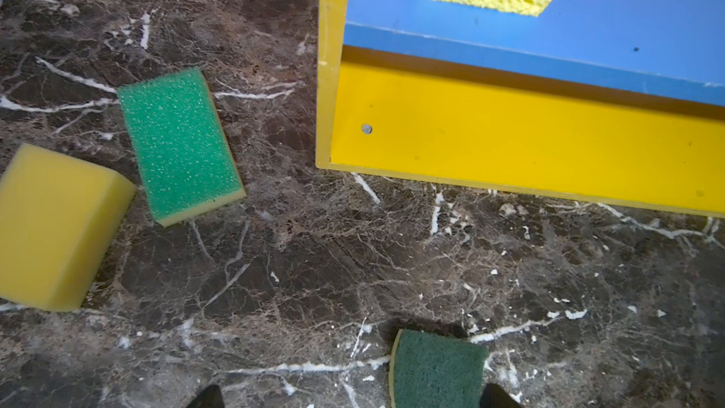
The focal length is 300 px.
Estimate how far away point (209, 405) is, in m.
0.09
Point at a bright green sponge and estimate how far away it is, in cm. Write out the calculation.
Position in the image: (185, 163)
Edge pixels: (154, 79), (202, 212)
Size in pixels = √((202 − 154)² + (212 − 79)²) = 141 px
Physical size ≈ 11.6 cm
Depth = focal length × physical size / size in pixels = 300 × 11.6 / 141 = 24.7 cm
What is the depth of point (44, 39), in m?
0.28
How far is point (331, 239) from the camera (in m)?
0.26
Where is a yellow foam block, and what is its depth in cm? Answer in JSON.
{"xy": [27, 256], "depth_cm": 20.3}
